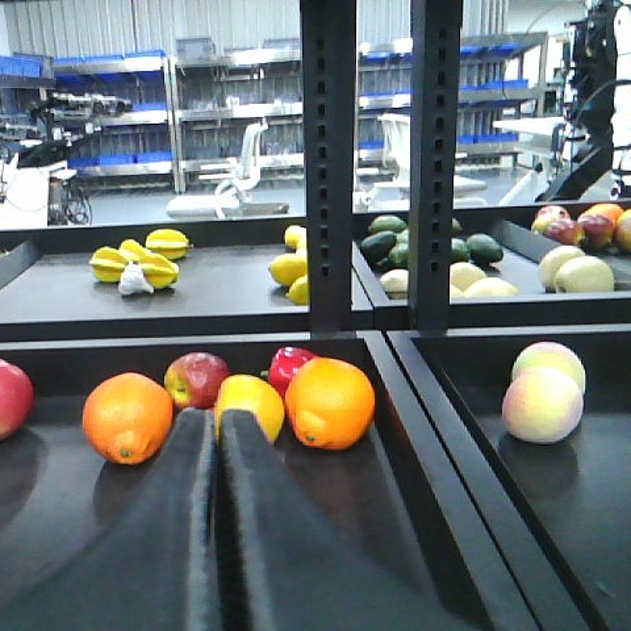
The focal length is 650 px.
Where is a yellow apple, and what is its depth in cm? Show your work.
Pixel: (250, 397)
Edge pixels: (216, 401), (284, 412)
Size in the image = √((284 − 216)² + (412 − 401)²) = 69 px
Actual size ≈ 7.0 cm
Depth = focal length × actual size ÷ size in the image = 650 × 7.0 ÷ 69 = 65.9 cm
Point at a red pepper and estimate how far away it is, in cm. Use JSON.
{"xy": [288, 366], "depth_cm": 74.8}
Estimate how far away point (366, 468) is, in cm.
64.5
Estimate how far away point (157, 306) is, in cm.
117.8
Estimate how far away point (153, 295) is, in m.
1.252
